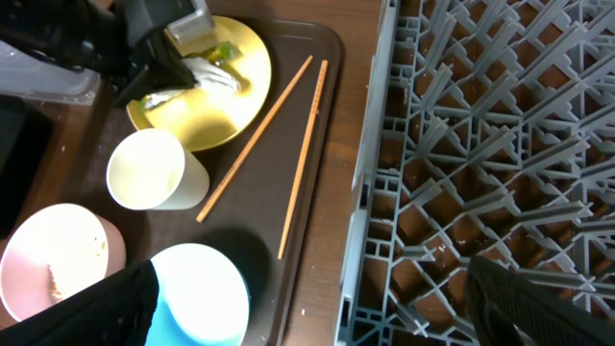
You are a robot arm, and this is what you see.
**Question:** Need depth of the surface at (260, 286) from the camera. A rough figure will do.
**Answer:** 32 centimeters

**Question:** Estimate how far from the lens the surface at (21, 112) is. A rough figure will do.
**Answer:** 37 centimeters

**Question:** Depth to the surface at (369, 69), please. A rough figure will do.
**Answer:** 37 centimeters

**Question:** What depth does the camera see the surface at (130, 200) at? A rough figure will do.
**Answer:** 28 centimeters

